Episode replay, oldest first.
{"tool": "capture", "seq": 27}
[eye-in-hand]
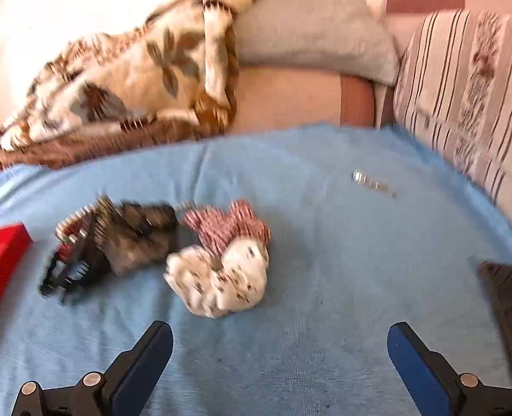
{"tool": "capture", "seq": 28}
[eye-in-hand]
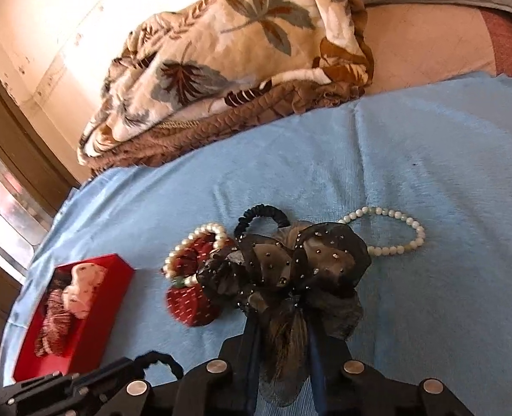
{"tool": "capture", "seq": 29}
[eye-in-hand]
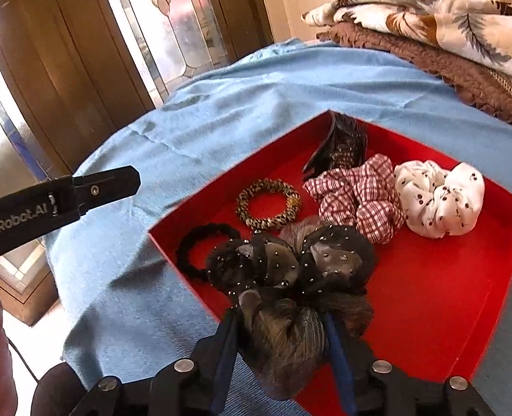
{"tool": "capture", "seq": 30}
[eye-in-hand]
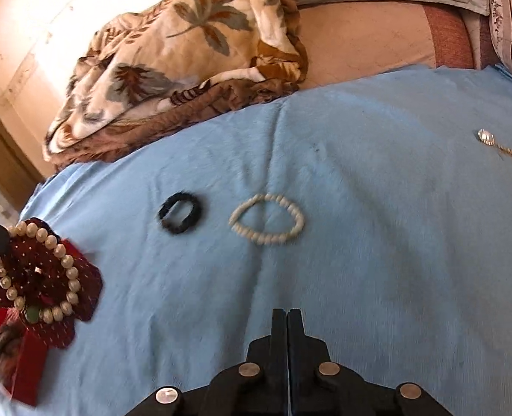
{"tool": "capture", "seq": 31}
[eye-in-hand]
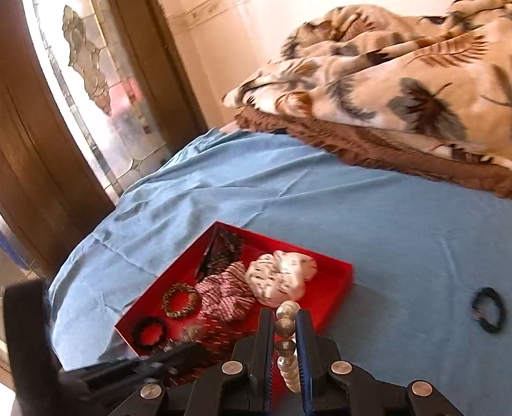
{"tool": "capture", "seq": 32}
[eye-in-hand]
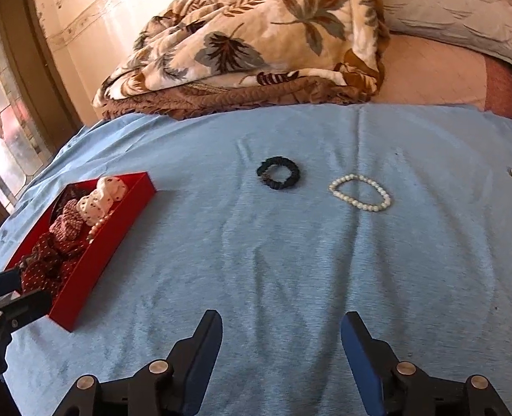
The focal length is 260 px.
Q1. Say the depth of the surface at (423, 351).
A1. Its depth is about 13.5 centimeters.

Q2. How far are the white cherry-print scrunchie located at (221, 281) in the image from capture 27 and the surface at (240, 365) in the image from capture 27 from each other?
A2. It's about 6.4 centimeters.

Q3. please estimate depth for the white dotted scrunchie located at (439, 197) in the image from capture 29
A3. It's roughly 15.6 centimeters from the lens.

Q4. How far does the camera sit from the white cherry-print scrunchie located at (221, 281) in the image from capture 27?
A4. Close to 18.8 centimeters.

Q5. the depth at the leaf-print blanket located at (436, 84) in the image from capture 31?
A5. It's 32.7 centimeters away.

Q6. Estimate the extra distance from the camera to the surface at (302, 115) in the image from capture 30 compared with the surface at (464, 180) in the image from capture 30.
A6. The surface at (302, 115) in the image from capture 30 is farther by 16.8 centimeters.

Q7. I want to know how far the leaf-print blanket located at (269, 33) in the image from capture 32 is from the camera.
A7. It's 42.4 centimeters away.

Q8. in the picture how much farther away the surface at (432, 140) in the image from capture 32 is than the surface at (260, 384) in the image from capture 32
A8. 16.9 centimeters.

